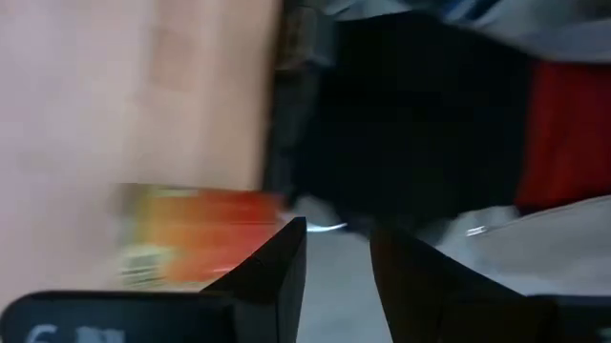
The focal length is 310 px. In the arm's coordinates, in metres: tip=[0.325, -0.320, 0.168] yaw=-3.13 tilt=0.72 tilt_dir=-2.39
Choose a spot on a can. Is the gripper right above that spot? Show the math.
Can: at (205, 233)
Where the gripper would land: (235, 220)
Gap right in the image: about -0.019 m
Gap up in the image: about -0.008 m
Image right, in the arm's axes = (cos(yaw), sin(yaw)) = (cos(-3.13), sin(-3.13)) = (-1.000, -0.012)
Image up, in the arm's axes = (-sin(yaw), cos(yaw)) = (0.012, -1.000)
Move = gap right * image right + gap up * image up = -0.019 * (-1.000, -0.012) + (-0.008) * (0.012, -1.000) = (0.019, 0.008) m
Goal = tip + move = (0.325, -0.320) + (0.019, 0.008) = (0.344, -0.312) m
Distance to move = sqrt(0.019^2 + 0.008^2) = 0.021 m
Lined up (within 0.02 m)? 0.021 >= 0.02, so no
